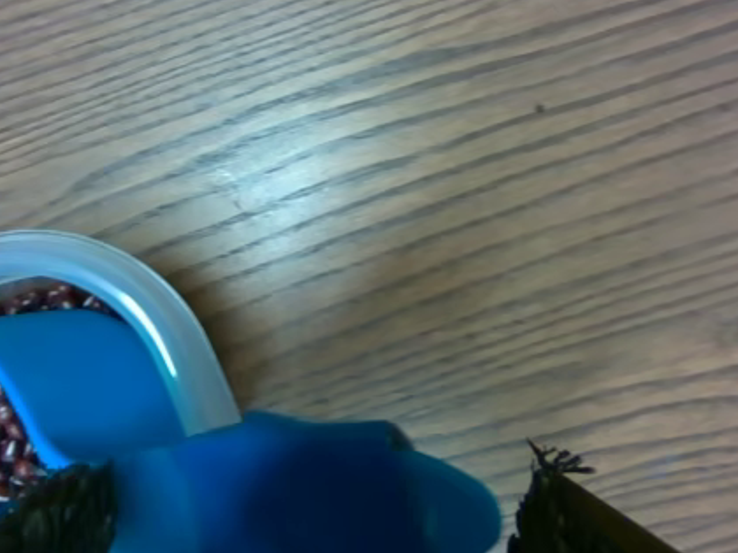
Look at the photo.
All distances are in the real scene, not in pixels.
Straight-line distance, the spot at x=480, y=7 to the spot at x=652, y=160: 8 centimetres.
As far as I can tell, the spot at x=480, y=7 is 19 centimetres from the camera.
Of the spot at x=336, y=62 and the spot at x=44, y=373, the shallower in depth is the spot at x=44, y=373.
